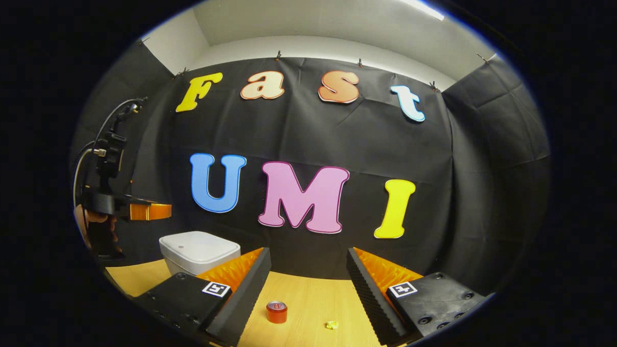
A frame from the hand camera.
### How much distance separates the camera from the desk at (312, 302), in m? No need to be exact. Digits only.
0.48

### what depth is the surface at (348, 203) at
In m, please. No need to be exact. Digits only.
0.65

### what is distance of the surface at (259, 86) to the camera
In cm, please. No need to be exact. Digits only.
74

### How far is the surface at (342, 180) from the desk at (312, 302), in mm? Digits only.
619

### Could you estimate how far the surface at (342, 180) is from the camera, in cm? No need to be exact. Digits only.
65

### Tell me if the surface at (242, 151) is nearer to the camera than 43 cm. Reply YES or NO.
NO

